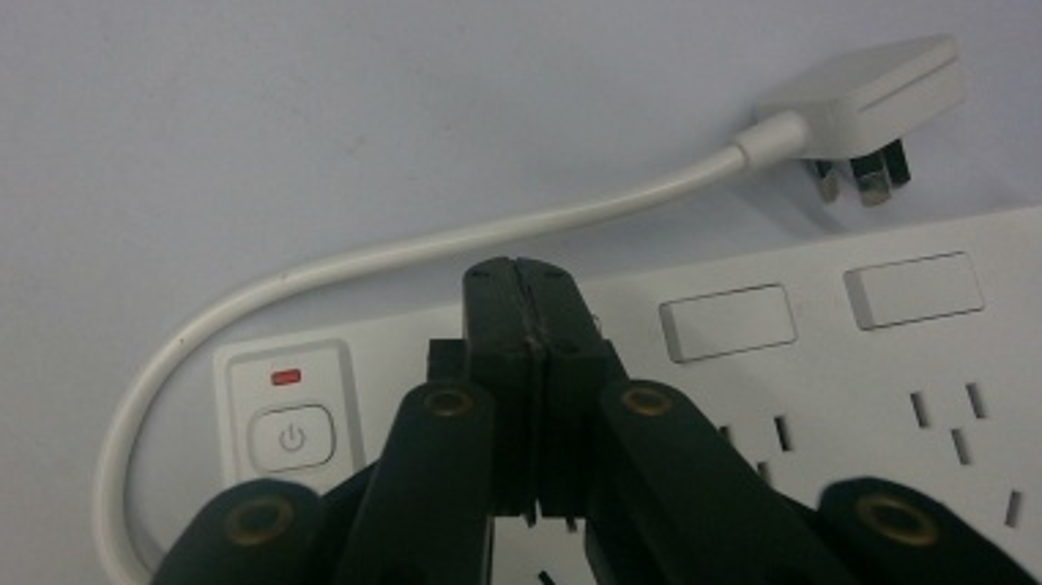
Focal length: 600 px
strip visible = Yes.
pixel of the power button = (x=291, y=438)
